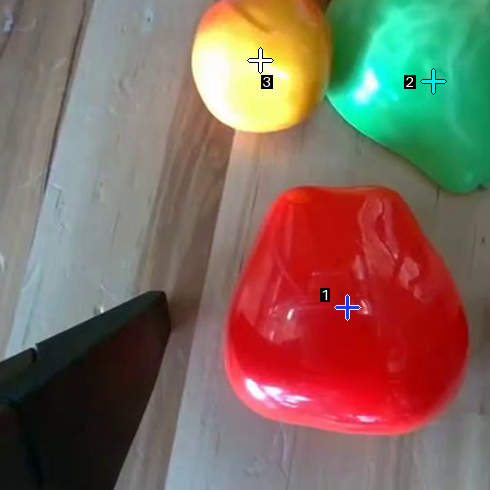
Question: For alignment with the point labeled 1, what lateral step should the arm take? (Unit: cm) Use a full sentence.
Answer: The side offset from the fingertips to the point labeled 1 works out to 0.1 cm right.

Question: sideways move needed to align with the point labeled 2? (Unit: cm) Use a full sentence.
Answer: The left-right offset of the point labeled 2 with respect to the end effector is 2.1 cm right.

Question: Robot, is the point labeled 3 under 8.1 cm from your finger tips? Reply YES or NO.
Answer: YES

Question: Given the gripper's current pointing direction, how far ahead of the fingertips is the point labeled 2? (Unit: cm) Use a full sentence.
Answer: The point labeled 2 lies ahead of the gripper tips, along the gripper axis, by 0.8 cm.

